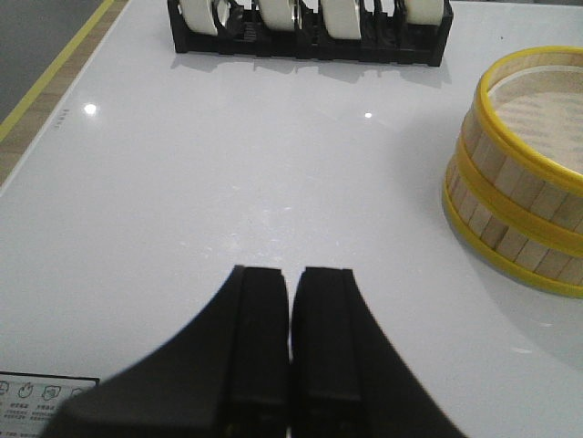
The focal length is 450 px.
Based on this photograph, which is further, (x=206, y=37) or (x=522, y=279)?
(x=206, y=37)

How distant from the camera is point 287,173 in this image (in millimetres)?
510

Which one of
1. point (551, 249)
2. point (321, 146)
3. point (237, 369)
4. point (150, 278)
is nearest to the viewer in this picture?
point (237, 369)

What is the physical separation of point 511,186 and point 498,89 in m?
0.12

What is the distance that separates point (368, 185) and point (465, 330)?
0.600 feet

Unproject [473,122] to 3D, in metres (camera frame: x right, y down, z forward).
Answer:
(0.166, -0.070, 0.413)

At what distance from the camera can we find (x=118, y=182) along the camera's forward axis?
19.56 inches

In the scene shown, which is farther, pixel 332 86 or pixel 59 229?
pixel 332 86

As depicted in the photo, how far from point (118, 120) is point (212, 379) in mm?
555

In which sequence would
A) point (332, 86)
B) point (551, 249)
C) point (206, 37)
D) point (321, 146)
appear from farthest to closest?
point (206, 37)
point (332, 86)
point (321, 146)
point (551, 249)

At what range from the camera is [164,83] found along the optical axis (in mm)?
630

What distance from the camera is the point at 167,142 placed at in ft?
1.78

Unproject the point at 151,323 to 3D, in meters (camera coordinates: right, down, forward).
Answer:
(-0.120, 0.106, 0.383)

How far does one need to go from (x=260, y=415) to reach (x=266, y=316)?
24 mm

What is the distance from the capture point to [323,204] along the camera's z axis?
47.9cm

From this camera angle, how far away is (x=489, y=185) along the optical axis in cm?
39.6

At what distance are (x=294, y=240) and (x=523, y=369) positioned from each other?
0.22 metres

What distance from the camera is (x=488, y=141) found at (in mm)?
384

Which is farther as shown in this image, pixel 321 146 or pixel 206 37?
pixel 206 37

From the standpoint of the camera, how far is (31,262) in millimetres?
424

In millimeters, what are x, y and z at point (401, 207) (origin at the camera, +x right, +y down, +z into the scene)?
(116, 9, 478)

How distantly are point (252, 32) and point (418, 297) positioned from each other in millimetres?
490

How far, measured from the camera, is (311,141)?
1.806 ft
